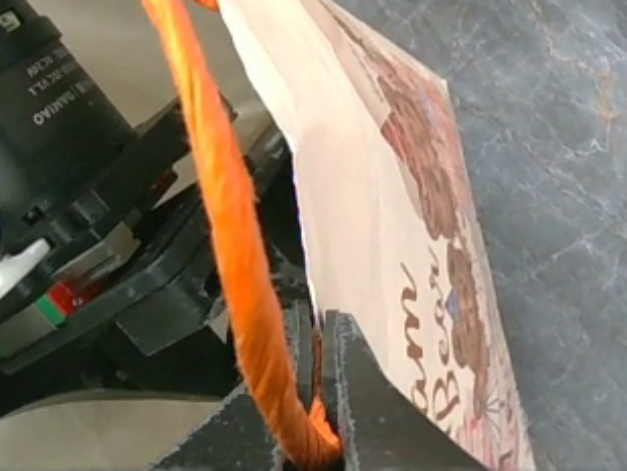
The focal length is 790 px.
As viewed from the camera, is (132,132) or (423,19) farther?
(423,19)

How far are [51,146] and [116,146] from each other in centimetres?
1.8

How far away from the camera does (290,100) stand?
6.06 inches

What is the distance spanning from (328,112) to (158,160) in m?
0.052

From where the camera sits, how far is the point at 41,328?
177mm

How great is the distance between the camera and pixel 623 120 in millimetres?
472

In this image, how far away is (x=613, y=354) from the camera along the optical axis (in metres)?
0.437

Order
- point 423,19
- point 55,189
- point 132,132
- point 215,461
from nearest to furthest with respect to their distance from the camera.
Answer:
point 215,461, point 55,189, point 132,132, point 423,19

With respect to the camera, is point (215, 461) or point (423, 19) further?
point (423, 19)

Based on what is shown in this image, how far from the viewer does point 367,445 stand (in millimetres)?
85

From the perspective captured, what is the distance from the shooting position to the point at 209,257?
168mm

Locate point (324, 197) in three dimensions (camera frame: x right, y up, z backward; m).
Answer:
(0.002, 0.008, -0.155)

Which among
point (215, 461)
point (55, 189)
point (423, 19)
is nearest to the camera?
point (215, 461)

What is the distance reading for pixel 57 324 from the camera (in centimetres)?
17.5

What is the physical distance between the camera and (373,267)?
0.551ft

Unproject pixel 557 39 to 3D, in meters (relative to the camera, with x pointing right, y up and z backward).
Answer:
(0.152, 0.123, -0.488)

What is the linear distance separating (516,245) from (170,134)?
29.4cm

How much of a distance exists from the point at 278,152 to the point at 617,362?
30.8cm

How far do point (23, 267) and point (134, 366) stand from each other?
0.098 meters

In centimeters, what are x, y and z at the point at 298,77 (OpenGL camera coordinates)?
(-0.3, 3.2, -16.1)

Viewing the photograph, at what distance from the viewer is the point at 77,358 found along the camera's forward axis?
9.74 inches

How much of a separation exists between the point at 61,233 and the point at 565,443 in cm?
33.6

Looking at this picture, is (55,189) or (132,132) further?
(132,132)
